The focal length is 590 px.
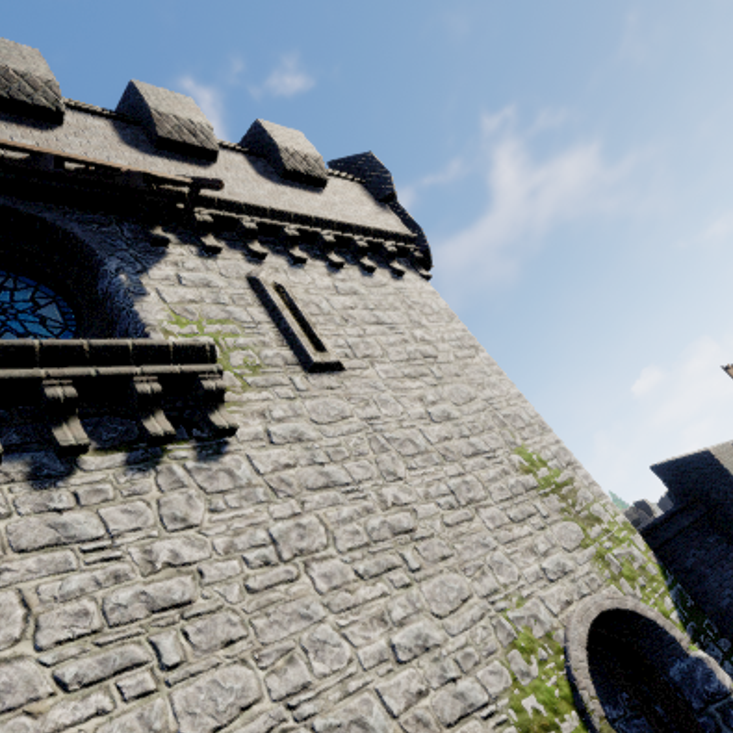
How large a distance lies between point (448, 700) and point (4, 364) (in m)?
6.45

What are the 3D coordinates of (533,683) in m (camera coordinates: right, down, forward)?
(2.27, 4.31, 7.49)

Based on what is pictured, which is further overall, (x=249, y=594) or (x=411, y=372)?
(x=411, y=372)

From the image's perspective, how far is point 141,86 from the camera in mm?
13519

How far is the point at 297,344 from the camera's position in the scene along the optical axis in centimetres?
1067

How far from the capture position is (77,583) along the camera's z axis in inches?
236

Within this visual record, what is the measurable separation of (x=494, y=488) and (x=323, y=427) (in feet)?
10.9

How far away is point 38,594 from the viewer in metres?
5.76

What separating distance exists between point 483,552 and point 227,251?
747cm

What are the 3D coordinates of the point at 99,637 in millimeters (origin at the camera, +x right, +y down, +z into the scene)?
(-2551, 2624, 5688)

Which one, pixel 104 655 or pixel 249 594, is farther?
pixel 249 594

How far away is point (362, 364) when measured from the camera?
1134 centimetres

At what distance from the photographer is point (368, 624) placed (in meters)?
7.08

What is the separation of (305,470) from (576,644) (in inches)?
188

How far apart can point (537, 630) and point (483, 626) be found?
3.34 feet

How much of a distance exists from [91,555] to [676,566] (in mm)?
10713

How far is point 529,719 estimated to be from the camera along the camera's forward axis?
705 centimetres

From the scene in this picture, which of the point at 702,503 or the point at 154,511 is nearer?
the point at 154,511

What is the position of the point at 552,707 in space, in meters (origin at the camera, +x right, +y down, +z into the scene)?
(2.48, 4.57, 7.33)

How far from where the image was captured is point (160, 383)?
8150 mm

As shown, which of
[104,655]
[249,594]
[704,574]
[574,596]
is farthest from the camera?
[704,574]

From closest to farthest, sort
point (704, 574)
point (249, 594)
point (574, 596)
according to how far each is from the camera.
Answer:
1. point (249, 594)
2. point (574, 596)
3. point (704, 574)

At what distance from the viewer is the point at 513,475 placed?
35.8ft
